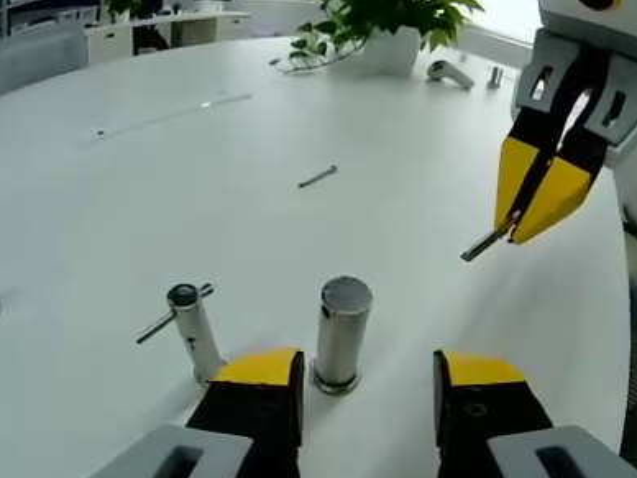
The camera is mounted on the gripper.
What is the Euclidean distance between the spot at x=89, y=321 and the spot at x=324, y=201, in millimetres? Digits only.
Answer: 211
How far back from the lens is the spot at x=521, y=304, in millimetres? Digits only.
Answer: 215
The spot at x=89, y=321 and the spot at x=199, y=74: which one is nearer to the camera?
Answer: spot at x=89, y=321
Distance from the spot at x=199, y=74 to the spot at x=337, y=248, in millimetres? Digits only.
Answer: 575
Roughly how far is the spot at x=521, y=304 from the spot at x=614, y=2 in the actual scene, in millimetres? Digits only.
Answer: 203
Depth to the spot at x=614, y=2, please. [millimetres] Digits only.
Answer: 90
please estimate depth for the spot at x=337, y=248
[millimetres] Digits only.
Answer: 254
